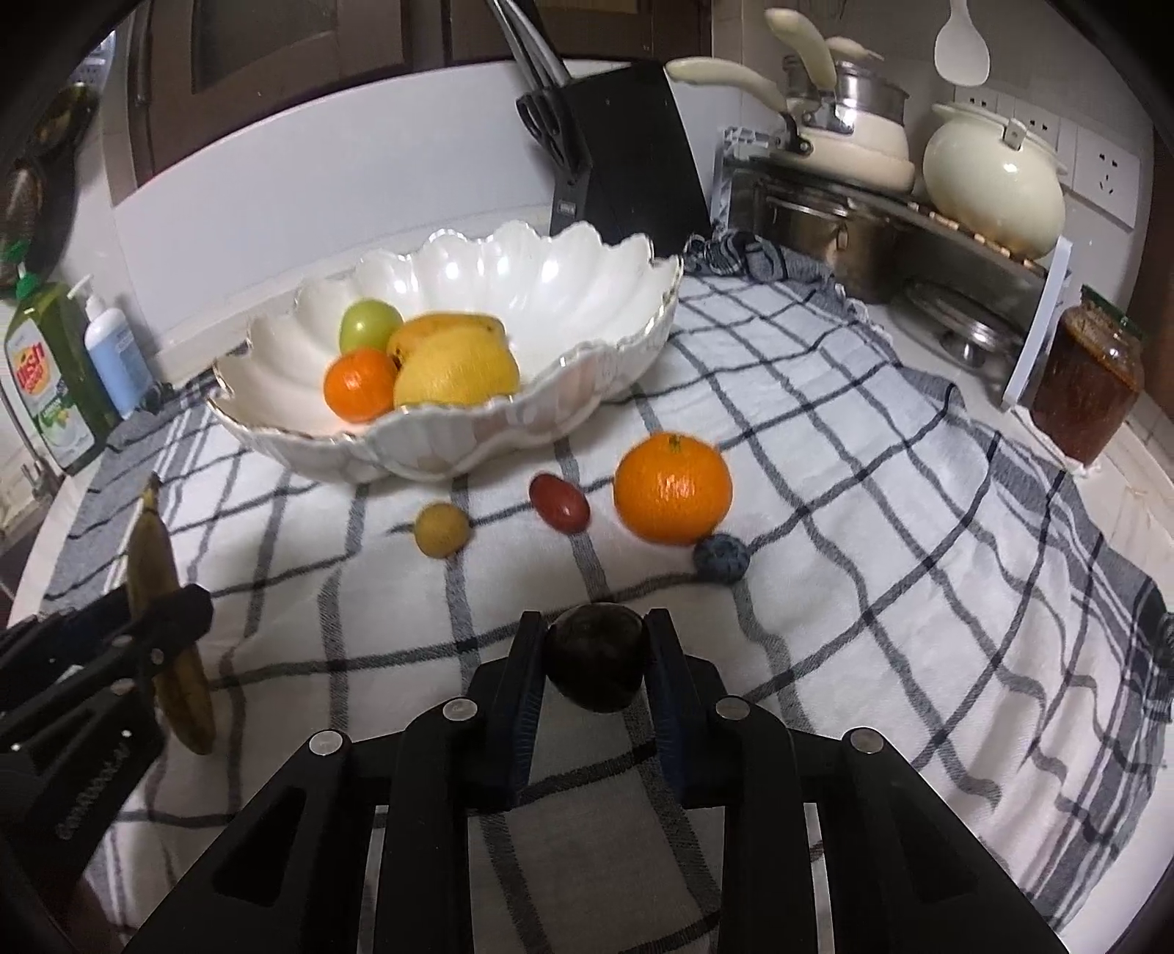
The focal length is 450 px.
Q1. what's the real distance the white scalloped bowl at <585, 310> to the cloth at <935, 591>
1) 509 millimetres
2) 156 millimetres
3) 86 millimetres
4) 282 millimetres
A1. 4

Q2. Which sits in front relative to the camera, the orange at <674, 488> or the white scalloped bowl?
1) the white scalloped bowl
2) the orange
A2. 2

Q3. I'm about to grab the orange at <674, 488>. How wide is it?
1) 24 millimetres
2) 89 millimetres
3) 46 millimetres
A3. 3

